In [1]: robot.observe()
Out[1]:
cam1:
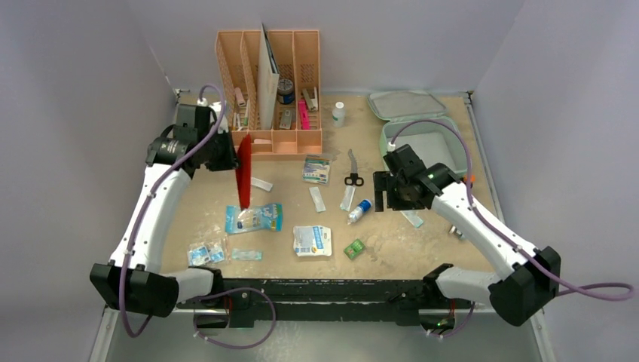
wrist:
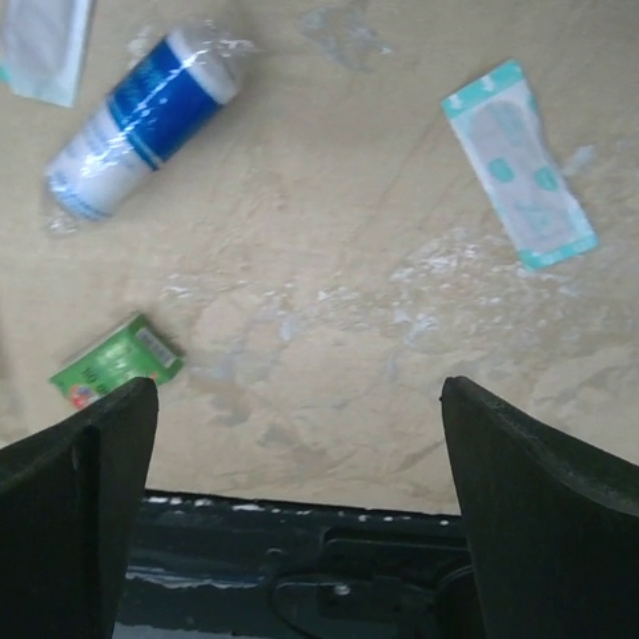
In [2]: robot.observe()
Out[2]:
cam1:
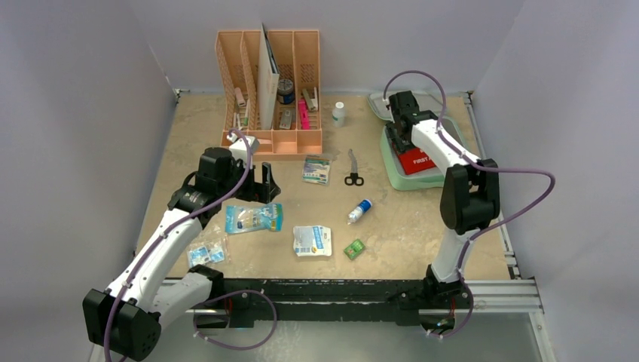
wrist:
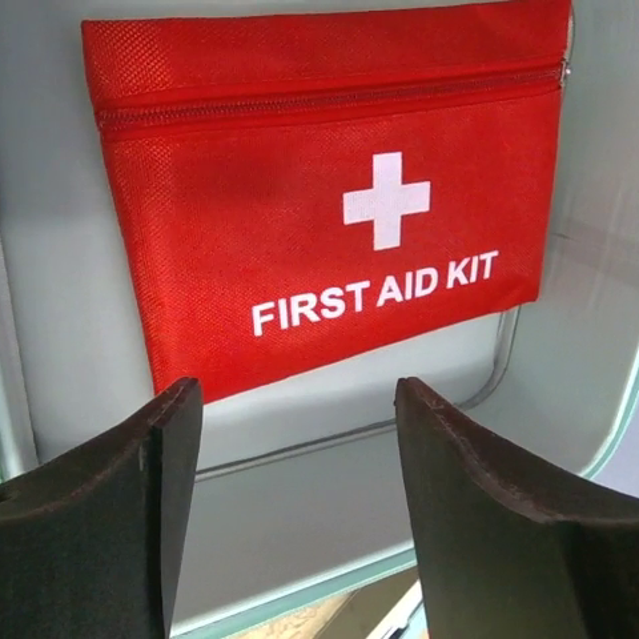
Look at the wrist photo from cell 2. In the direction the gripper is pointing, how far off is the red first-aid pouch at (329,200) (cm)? Approximately 8.5 centimeters.
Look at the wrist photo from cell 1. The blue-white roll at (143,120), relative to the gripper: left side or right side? Left!
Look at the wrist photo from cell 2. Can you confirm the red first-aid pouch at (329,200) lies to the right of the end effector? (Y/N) Y
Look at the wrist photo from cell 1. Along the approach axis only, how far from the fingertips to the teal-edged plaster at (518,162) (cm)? Something like 12.1 centimeters.
